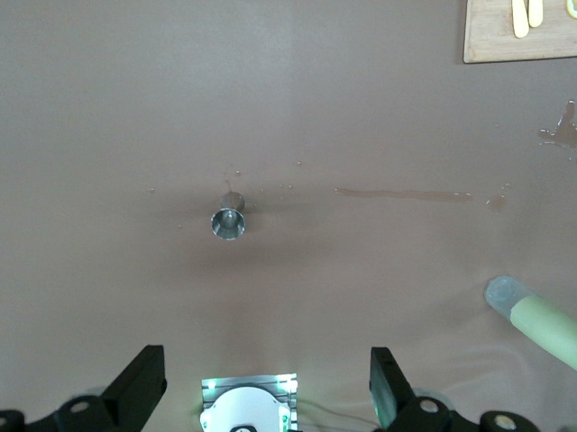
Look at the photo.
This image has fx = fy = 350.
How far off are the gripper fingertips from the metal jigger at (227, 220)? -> 14.4 inches.
